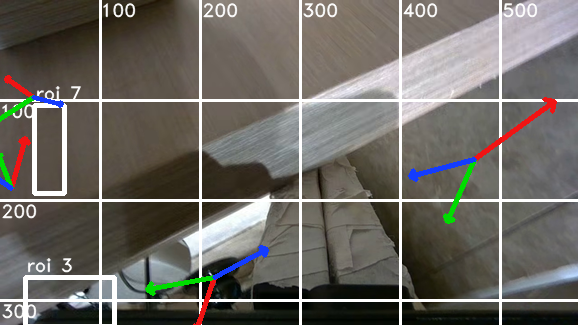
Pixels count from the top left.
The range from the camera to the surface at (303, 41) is 111 millimeters.
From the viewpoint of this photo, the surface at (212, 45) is 112 millimeters away.
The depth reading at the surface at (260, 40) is 110 millimeters.
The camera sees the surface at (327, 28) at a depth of 113 millimeters.
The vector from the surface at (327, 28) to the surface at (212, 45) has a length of 45 millimeters.
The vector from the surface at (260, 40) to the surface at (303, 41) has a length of 16 millimeters.
